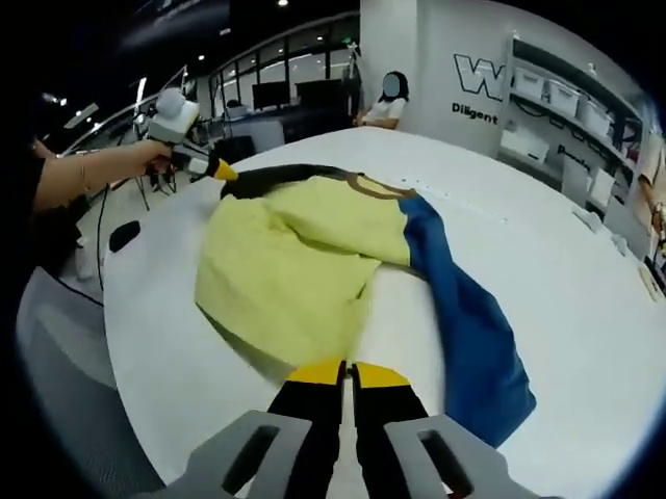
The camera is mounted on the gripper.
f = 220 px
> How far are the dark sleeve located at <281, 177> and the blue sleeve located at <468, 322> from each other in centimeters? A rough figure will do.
37 cm
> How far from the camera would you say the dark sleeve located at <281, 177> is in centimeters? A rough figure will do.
37 cm
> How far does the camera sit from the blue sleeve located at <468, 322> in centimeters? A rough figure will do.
18 cm
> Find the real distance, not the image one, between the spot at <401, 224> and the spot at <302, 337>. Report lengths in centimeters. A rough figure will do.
20 cm
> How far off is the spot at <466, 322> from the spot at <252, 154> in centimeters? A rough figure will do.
260 cm
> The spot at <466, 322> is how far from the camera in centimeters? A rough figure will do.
18 cm
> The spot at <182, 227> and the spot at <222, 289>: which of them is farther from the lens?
the spot at <182, 227>
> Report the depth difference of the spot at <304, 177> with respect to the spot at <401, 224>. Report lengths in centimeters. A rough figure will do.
10 cm
